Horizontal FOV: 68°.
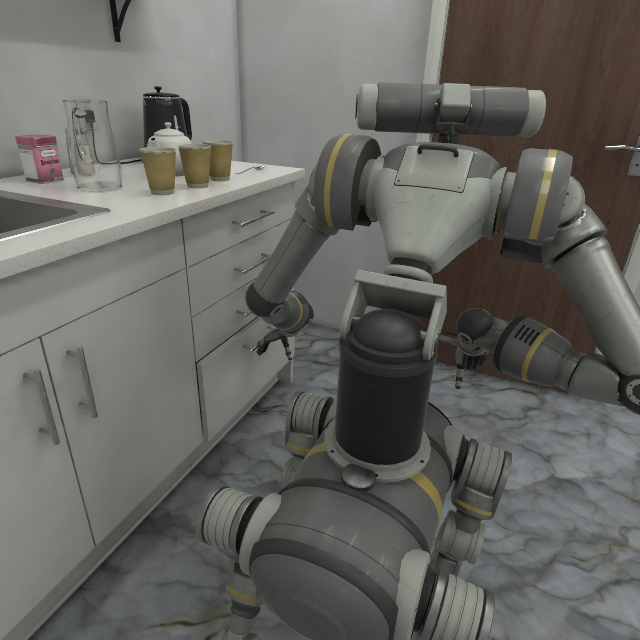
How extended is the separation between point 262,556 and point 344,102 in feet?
6.177

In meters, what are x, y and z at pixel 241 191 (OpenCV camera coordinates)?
(-0.221, -0.361, 1.322)

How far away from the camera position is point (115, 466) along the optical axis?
1.148m

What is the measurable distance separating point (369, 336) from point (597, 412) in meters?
1.661

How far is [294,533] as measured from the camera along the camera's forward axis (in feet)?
2.334

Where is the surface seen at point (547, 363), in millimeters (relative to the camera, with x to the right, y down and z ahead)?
(393, 75, 812)

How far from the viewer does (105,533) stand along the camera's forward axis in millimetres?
1166

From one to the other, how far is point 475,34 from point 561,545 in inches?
67.15

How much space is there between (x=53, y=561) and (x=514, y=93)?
1.348 metres

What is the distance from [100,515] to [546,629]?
3.685ft

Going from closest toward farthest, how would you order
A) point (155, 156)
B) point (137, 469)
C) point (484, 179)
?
point (484, 179)
point (155, 156)
point (137, 469)

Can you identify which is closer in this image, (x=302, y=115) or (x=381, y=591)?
(x=381, y=591)

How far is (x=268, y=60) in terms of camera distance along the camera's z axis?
211.9 cm

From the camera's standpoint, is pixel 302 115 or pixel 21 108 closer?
pixel 21 108

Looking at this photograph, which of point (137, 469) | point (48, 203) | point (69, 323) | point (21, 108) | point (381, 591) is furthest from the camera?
point (21, 108)

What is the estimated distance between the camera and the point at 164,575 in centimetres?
124.6

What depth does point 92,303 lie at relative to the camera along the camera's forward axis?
0.979 m

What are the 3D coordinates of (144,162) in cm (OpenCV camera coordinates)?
(-43.4, -38.9, 116.3)

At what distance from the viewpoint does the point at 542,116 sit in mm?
873

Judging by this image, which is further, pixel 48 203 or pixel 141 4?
pixel 141 4

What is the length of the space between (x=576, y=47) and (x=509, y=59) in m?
0.208

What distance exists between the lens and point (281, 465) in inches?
63.76

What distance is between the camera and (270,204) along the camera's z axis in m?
1.566
